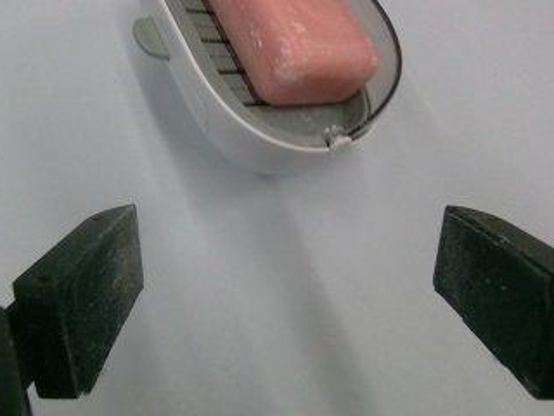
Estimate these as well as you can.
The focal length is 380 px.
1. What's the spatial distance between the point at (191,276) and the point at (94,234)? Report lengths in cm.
It comes to 9.1 centimeters.
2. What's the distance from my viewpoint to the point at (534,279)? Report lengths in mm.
The depth is 70 millimeters.
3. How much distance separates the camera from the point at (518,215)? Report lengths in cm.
Maybe 18.6 centimeters.
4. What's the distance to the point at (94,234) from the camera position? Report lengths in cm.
Close to 7.7 centimeters.
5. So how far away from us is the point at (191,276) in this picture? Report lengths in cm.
16.5 centimeters from the camera.
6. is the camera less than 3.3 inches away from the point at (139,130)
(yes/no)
no
